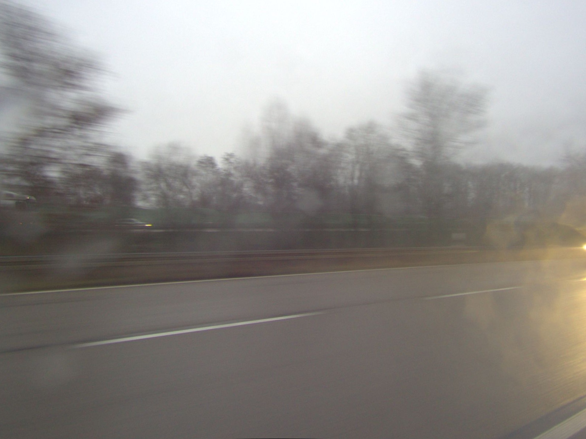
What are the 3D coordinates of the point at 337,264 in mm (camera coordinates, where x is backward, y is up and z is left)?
(-11861, -1414, -1467)

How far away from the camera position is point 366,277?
959 centimetres

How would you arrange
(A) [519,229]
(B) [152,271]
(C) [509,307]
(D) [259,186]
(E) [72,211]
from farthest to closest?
(D) [259,186]
(A) [519,229]
(E) [72,211]
(B) [152,271]
(C) [509,307]

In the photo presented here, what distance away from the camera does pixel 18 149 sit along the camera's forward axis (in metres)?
11.6

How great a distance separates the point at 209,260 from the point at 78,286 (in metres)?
3.59

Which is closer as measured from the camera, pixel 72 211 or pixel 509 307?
pixel 509 307

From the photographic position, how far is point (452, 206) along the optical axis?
2015 centimetres

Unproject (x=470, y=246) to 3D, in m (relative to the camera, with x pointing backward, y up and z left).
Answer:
(-16.22, -1.13, -7.82)

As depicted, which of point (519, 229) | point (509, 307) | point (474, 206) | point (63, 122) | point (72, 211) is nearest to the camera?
point (509, 307)

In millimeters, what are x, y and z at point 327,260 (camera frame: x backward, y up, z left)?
(-12850, -1397, -1214)

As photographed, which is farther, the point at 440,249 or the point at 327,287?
the point at 440,249

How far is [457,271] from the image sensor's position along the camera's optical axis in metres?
11.2

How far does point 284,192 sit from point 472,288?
20.2 m

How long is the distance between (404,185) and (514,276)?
10.9 m

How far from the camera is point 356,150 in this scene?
32949 mm

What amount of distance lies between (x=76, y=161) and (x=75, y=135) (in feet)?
8.63

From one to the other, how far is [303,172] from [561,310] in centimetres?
1951

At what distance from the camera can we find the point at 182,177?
28823mm

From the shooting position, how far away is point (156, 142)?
92.5 feet

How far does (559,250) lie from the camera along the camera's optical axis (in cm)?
2010

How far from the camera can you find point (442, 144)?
63.3 ft

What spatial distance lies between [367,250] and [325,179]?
13.1 meters

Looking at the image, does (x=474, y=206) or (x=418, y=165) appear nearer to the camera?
(x=418, y=165)
